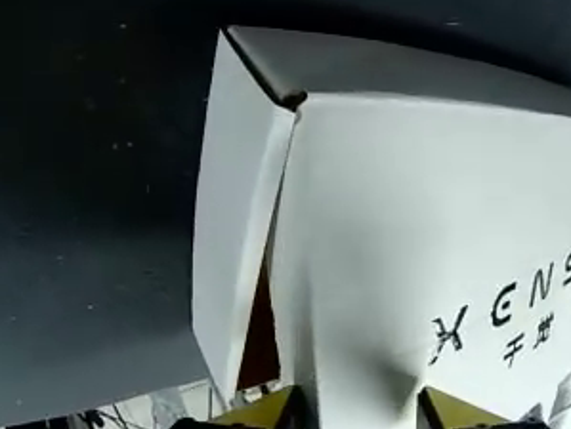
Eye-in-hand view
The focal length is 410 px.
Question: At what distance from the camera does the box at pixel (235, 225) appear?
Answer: 9.7 cm

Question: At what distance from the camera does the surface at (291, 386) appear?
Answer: 10.6 cm

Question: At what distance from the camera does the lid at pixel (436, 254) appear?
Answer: 9.8 cm

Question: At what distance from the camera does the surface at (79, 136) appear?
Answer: 9.8 cm

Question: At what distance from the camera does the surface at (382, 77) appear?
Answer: 8.7 cm

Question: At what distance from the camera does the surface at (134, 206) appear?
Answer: 12.4 cm

